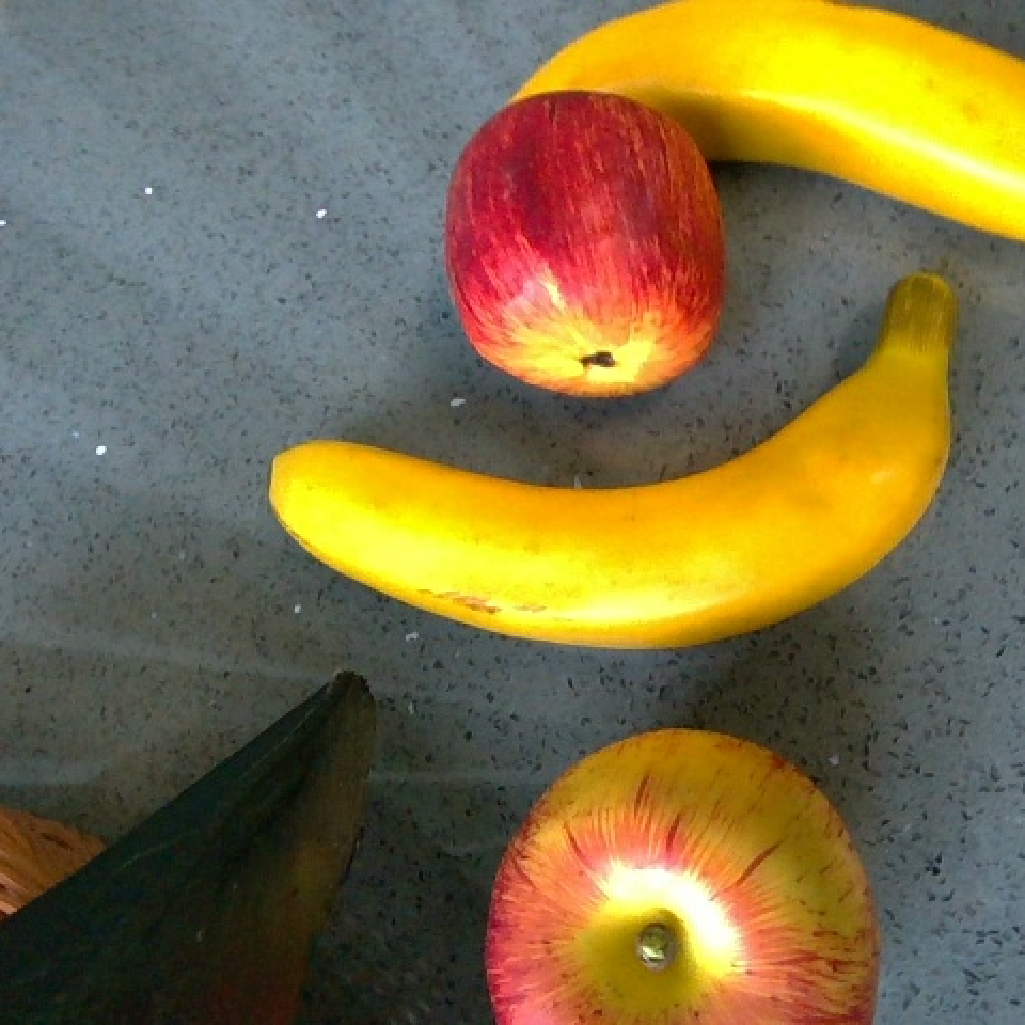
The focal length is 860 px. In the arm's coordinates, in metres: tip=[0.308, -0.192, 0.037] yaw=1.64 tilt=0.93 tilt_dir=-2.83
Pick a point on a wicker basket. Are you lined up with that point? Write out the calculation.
Wicker basket: at (9, 855)
Where the gripper would land if it went straight down: (778, 758)
Error right in the image ≈ -0.155 m
Error up in the image ≈ -0.020 m
Image right, in the arm's axes = (cos(yaw), sin(yaw)) = (cos(1.64), sin(1.64)) = (-0.069, 0.998)
Image up, in the arm's axes = (-sin(yaw), cos(yaw)) = (-0.998, -0.069)
Move = error right × image right + error up × image up = -0.155 × (-0.069, 0.998) + (-0.020) × (-0.998, -0.069) = (0.031, -0.153) m
Target = tip + move = (0.308, -0.192) + (0.031, -0.153) = (0.339, -0.345) m
Length of the move = √(0.031² + (-0.153)²) = 0.156 m
Lined up (within 0.02 m)? 0.156 ≥ 0.02, so no
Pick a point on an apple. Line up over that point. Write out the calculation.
Apple: at (680, 885)
Where the gripper would land if it went straight down: (778, 758)
Error right in the image ≈ -0.016 m
Error up in the image ≈ -0.022 m
Image right, in the arm's axes = (cos(yaw), sin(yaw)) = (cos(1.64), sin(1.64)) = (-0.069, 0.998)
Image up, in the arm's axes = (-sin(yaw), cos(yaw)) = (-0.998, -0.069)
Move = error right × image right + error up × image up = -0.016 × (-0.069, 0.998) + (-0.022) × (-0.998, -0.069) = (0.023, -0.014) m
Target = tip + move = (0.308, -0.192) + (0.023, -0.014) = (0.331, -0.206) m
Length of the move = √(0.023² + (-0.014)²) = 0.027 m
Lined up already (within 0.02 m)? 0.027 ≥ 0.02, so no
